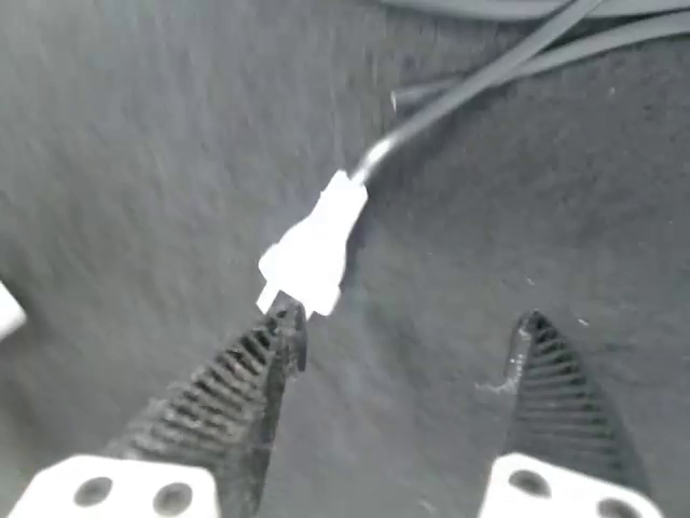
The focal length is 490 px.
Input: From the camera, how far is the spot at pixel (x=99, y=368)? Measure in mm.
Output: Approximately 183 millimetres.
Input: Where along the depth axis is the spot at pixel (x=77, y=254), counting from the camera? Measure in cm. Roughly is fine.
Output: Approximately 17 centimetres.
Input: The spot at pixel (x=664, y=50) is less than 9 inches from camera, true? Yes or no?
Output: Yes.
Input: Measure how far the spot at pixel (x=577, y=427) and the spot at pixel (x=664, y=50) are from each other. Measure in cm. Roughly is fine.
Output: Approximately 10 centimetres.
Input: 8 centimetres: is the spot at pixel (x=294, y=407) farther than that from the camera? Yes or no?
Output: Yes.
